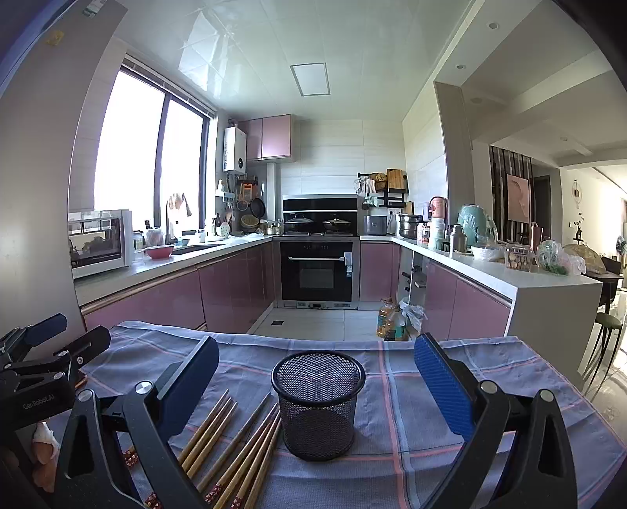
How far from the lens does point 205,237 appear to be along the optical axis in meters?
2.08

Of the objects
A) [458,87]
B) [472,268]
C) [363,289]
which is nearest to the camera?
[472,268]

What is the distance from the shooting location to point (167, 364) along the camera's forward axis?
349mm

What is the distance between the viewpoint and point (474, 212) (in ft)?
4.53

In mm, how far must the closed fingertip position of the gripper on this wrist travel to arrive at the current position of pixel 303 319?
2278

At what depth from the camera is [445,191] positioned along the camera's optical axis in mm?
1622

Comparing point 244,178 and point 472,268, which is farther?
point 244,178

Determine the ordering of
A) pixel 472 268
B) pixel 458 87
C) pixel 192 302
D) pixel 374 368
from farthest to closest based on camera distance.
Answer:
1. pixel 458 87
2. pixel 192 302
3. pixel 472 268
4. pixel 374 368

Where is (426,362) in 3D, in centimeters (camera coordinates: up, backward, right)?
(-4.2, -9.6, 5.1)

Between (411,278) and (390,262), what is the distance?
26.61 inches

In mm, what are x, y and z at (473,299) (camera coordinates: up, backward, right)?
(-108, -756, 594)

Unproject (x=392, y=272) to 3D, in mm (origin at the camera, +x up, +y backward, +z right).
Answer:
(-14, -2448, 816)

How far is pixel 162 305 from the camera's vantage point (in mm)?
859

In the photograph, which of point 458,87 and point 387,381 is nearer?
point 387,381

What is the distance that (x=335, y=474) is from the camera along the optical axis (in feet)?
0.57

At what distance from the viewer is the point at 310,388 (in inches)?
9.21

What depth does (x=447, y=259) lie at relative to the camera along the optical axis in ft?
3.28

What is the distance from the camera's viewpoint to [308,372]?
0.794 ft

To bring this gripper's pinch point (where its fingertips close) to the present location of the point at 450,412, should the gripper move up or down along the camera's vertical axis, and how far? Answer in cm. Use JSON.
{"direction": "down", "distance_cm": 1.8}

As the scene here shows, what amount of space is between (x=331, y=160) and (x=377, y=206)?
32.13 inches

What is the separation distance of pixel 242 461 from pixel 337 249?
92.02 inches

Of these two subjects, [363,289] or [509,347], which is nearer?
[509,347]

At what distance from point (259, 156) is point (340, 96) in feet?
3.94

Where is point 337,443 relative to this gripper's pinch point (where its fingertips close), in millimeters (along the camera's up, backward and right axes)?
(-137, -67, 22)

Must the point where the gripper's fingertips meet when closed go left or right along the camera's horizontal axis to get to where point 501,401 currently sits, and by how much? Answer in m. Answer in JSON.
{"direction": "right", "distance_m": 0.061}

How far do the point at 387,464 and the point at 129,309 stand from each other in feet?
2.91

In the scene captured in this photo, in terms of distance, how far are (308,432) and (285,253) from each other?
2397 mm
